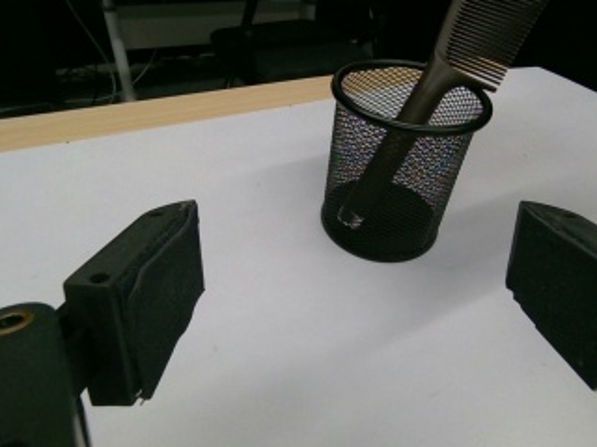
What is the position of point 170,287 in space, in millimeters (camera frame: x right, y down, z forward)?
(-27, 14, 88)

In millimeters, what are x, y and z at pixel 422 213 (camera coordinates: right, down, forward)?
(74, -6, 235)

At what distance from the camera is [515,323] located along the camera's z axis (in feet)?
0.74

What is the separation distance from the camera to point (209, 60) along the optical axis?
1994 mm

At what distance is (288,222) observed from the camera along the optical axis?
28.2cm

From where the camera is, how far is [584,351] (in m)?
0.08

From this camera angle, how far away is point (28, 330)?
6.6 centimetres

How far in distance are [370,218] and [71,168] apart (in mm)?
227

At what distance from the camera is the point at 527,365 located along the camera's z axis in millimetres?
206

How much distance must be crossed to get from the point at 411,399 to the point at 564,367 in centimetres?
9.0

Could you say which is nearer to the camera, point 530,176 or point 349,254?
point 349,254

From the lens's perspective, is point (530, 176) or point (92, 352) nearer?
point (92, 352)

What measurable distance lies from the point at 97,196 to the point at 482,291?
10.41 inches

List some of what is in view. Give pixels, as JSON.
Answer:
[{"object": "mesh", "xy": [374, 183]}]

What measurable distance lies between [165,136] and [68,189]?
90mm

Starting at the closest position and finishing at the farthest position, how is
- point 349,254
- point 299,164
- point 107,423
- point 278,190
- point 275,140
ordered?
point 107,423, point 349,254, point 278,190, point 299,164, point 275,140

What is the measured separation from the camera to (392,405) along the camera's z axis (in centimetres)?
18.9

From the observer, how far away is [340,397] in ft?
0.63
